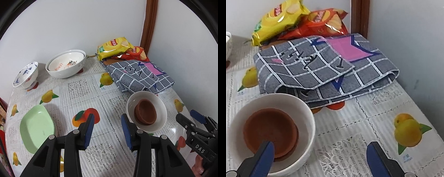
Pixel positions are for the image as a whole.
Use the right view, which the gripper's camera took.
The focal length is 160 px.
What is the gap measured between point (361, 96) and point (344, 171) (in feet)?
0.468

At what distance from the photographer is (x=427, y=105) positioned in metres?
0.418

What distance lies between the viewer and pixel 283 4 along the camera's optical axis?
40.0cm

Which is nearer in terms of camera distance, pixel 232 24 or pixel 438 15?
pixel 438 15

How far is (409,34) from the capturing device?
41.1 centimetres

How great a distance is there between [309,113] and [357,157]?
9.7 cm

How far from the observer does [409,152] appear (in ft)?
0.734

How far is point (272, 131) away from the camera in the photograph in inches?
8.23

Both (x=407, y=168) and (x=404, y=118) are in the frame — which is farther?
(x=404, y=118)

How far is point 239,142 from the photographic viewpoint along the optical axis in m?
0.182

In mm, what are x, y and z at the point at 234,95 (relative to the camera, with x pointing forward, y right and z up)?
(305, -218, -12)

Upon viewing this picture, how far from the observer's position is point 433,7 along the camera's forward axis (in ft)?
0.983

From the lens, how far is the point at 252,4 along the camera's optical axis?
43.0 centimetres

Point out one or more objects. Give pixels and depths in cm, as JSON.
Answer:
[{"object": "folded grey checked cloth", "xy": [325, 67], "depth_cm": 32.3}]

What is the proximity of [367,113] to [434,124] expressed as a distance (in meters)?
0.269

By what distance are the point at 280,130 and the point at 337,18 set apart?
323 millimetres

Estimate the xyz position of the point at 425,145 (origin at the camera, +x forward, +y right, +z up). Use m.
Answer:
(0.229, 0.156, -0.091)

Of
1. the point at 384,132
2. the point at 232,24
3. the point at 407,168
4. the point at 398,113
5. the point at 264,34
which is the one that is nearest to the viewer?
the point at 407,168
